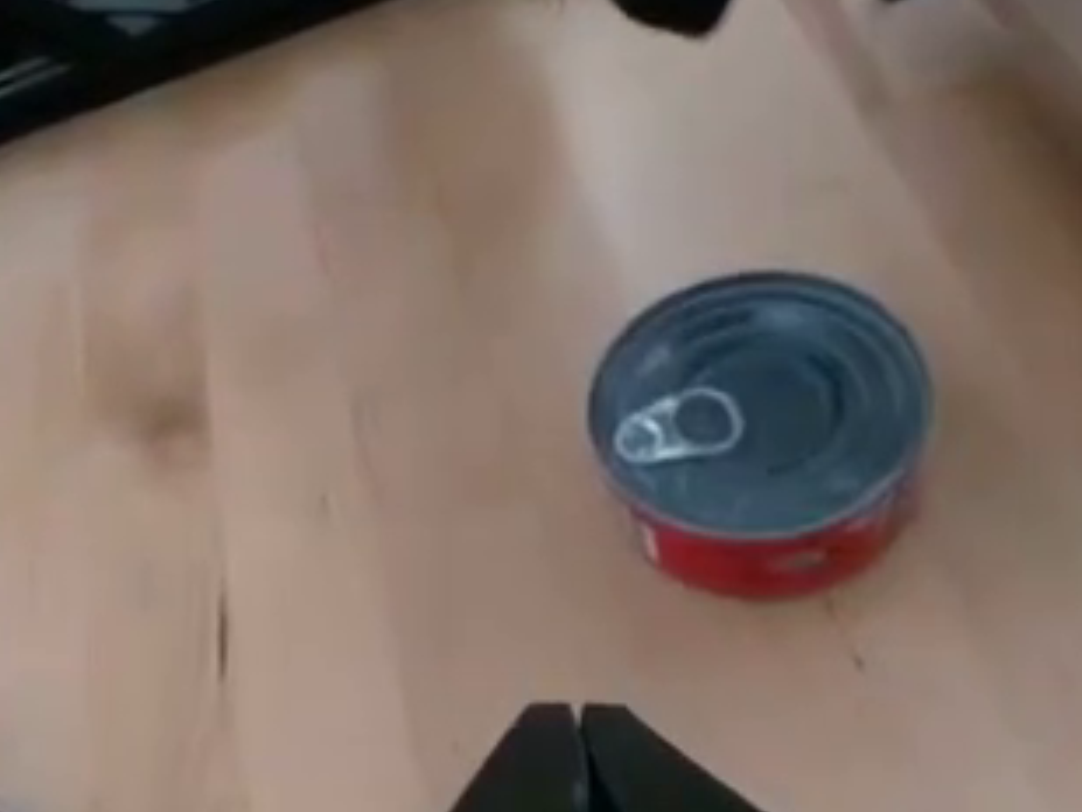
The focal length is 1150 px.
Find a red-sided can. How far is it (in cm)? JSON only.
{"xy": [765, 432], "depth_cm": 29.3}
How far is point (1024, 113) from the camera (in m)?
0.362
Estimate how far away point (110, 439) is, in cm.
39.5
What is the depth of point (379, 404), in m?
0.371
